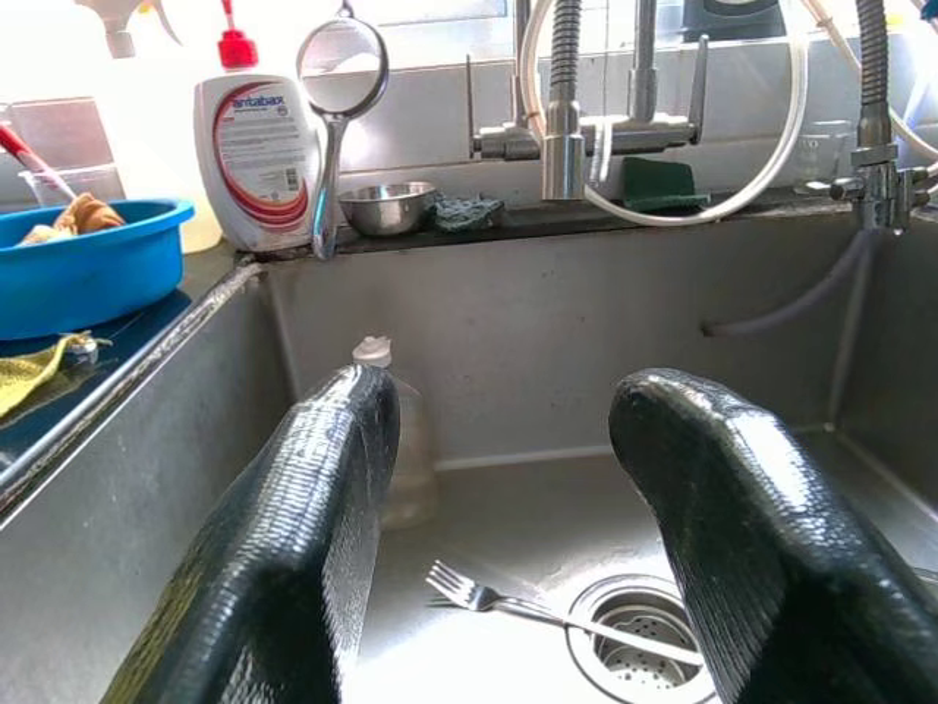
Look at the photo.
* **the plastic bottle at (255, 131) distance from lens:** 44.4 centimetres
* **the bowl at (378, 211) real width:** 7.1 centimetres
